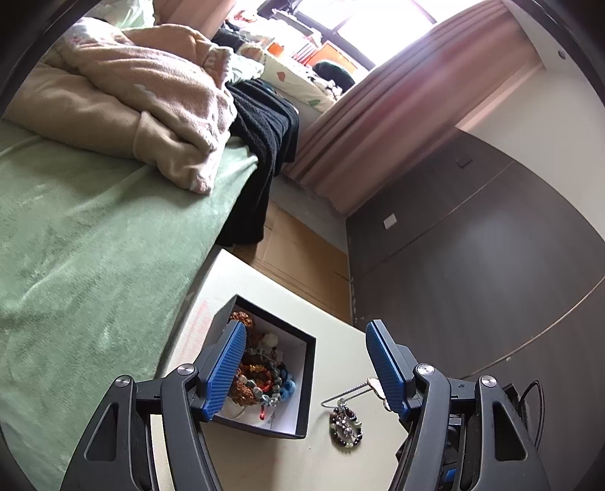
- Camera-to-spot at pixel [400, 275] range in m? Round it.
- The spot at pixel [400, 275] lies at roughly 1.1 m from the camera.
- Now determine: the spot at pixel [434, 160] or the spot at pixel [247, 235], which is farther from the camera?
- Between the spot at pixel [247, 235] and the spot at pixel [434, 160], the one that lies farther from the camera is the spot at pixel [434, 160].
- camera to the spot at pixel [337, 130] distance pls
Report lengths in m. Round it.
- The depth of the spot at pixel [337, 130] is 1.3 m.
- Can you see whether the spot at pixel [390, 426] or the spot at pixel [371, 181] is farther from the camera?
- Ranking the spot at pixel [390, 426] and the spot at pixel [371, 181] by depth, the farther comes out as the spot at pixel [371, 181].
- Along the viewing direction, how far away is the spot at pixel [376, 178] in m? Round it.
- The depth of the spot at pixel [376, 178] is 1.5 m.
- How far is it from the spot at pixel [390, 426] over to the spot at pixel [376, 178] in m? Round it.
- The 3D distance between the spot at pixel [390, 426] and the spot at pixel [376, 178] comes to 1.5 m.
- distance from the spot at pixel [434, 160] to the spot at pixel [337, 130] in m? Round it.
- distance from the spot at pixel [434, 160] to the spot at pixel [337, 130] is roughly 0.7 m
